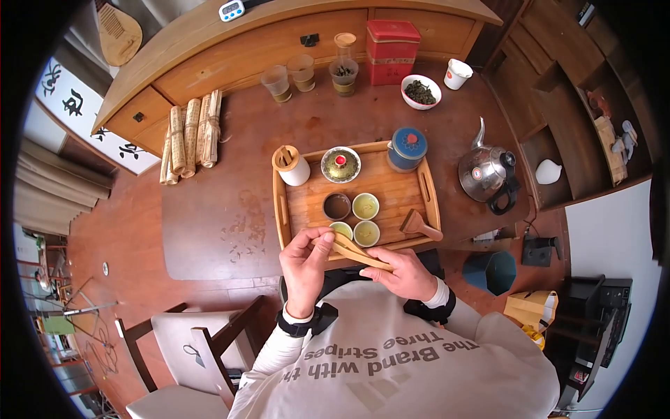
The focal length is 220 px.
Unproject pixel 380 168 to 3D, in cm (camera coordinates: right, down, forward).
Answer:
(9.7, -10.3, 50.5)

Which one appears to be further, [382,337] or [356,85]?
[356,85]

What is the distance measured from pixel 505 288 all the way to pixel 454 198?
2.411 feet

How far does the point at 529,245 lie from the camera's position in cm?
108.9

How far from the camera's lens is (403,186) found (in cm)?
49.3

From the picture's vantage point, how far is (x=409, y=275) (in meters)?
0.312

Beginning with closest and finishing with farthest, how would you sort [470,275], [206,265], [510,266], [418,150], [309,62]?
[418,150], [309,62], [206,265], [510,266], [470,275]

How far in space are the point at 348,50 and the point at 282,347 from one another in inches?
27.63

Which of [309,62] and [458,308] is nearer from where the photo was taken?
[458,308]

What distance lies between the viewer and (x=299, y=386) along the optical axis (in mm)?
191

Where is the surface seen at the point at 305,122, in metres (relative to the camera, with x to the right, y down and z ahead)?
(-0.094, -0.240, 0.542)

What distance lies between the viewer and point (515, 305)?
963mm

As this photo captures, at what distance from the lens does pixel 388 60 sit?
451 mm

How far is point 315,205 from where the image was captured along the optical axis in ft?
1.633

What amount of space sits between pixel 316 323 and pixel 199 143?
60.1cm

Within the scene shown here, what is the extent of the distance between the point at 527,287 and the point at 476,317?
1159mm

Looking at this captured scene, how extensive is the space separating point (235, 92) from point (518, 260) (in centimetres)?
176.8

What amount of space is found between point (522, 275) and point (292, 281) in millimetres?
1442

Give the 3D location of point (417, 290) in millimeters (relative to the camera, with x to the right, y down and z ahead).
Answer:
(125, 126, 312)

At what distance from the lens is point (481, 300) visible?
1077 mm

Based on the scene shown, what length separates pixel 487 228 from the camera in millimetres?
492

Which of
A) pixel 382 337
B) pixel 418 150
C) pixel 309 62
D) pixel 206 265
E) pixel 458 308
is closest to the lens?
pixel 382 337

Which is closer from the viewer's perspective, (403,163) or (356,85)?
(403,163)
